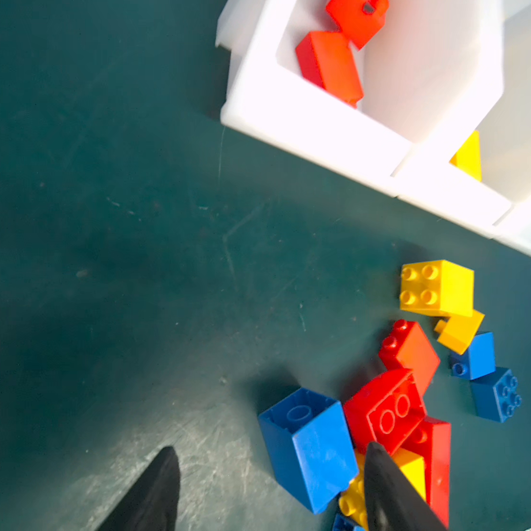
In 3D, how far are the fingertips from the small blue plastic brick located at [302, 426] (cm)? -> 6.0 centimeters
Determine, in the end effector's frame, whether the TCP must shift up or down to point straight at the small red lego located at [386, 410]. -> down
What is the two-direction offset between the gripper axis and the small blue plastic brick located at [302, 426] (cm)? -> 1.6 centimeters to the right and 4.1 centimeters down
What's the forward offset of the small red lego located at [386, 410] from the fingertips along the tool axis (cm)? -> 7.0 centimeters
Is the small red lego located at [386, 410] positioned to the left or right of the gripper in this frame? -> right
